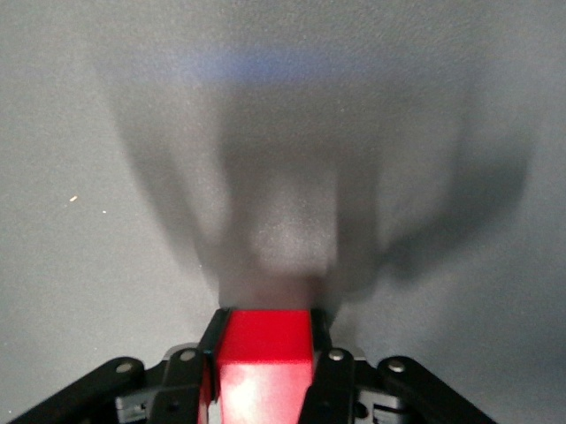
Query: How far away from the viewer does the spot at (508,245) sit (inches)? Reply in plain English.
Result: The distance from the camera to the spot at (508,245) is 5.1 in.
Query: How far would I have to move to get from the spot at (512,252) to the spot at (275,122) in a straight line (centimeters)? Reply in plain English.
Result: The straight-line distance between the spot at (512,252) and the spot at (275,122) is 10.2 cm.
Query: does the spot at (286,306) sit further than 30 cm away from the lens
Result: No
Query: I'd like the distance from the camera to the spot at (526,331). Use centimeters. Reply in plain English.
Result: The estimated depth of the spot at (526,331) from the camera is 14.9 cm.
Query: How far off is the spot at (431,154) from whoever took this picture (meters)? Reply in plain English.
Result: From the lens, the spot at (431,154) is about 0.114 m away.
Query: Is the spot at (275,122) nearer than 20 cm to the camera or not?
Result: Yes
